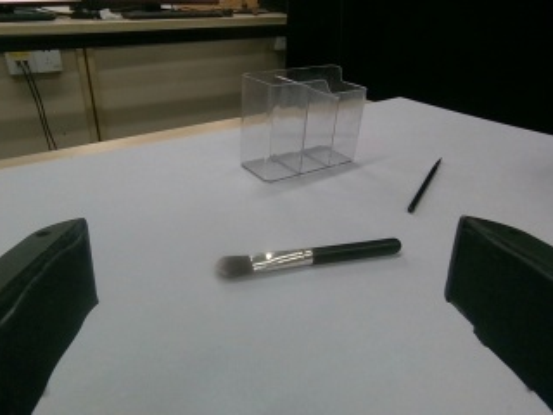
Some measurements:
If I'm looking into the lens and want the soft-bristled brush at (x=241, y=265) moved next to the black pen at (x=425, y=184), do I move it to my left or right?
left
With a gradient filter shading the upper part of the frame, which of the soft-bristled brush at (x=241, y=265) or the black pen at (x=425, y=184) receives heavier shading?
the black pen
Taking the top-left corner as the origin, which would have the maximum y pixel coordinate, the black pen at (x=425, y=184) or the soft-bristled brush at (x=241, y=265)?
the soft-bristled brush
If a fog effect that thickens with distance were added to this image, which of the soft-bristled brush at (x=241, y=265) or the black pen at (x=425, y=184) would stay more clearly visible?
the soft-bristled brush
Which would survive longer if the image were gradually cropped from the left: the soft-bristled brush at (x=241, y=265) or the black pen at (x=425, y=184)?
the black pen
Does the black pen at (x=425, y=184) fail to be farther from the lens than the soft-bristled brush at (x=241, y=265)?
no
